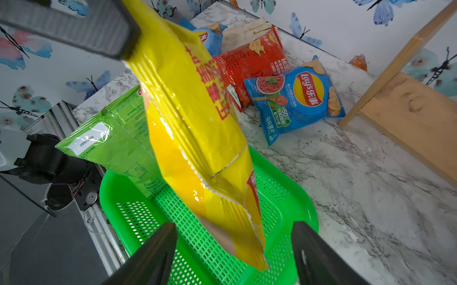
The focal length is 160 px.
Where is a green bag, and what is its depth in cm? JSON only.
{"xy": [110, 140], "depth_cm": 25.5}
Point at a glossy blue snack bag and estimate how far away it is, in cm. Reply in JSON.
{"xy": [295, 98], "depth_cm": 37.5}
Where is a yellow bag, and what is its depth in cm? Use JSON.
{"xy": [178, 106], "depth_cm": 6.3}
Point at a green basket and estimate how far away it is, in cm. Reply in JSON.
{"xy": [203, 264], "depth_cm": 32.6}
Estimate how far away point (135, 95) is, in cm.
26.6
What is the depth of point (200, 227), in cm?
35.1
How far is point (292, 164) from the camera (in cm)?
38.7
